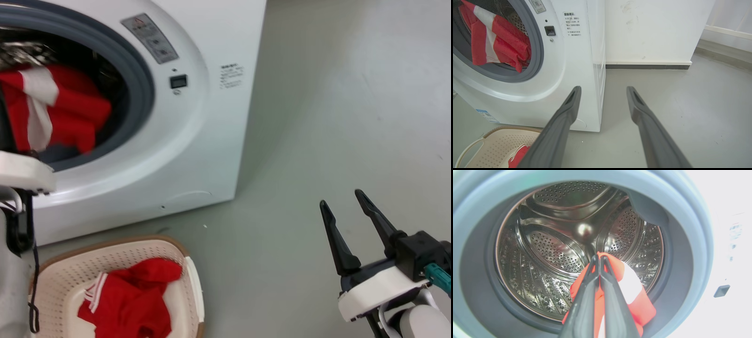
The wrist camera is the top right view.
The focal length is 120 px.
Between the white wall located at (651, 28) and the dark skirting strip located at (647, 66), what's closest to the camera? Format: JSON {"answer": "white wall"}
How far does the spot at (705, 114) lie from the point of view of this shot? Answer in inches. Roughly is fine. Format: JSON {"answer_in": 24}
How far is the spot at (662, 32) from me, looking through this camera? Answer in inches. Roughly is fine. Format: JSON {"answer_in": 30}
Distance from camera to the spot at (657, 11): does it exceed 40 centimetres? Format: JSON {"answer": true}
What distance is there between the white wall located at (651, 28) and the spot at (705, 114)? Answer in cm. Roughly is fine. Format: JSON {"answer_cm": 61}
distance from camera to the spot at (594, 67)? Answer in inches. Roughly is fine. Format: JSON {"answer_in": 13}
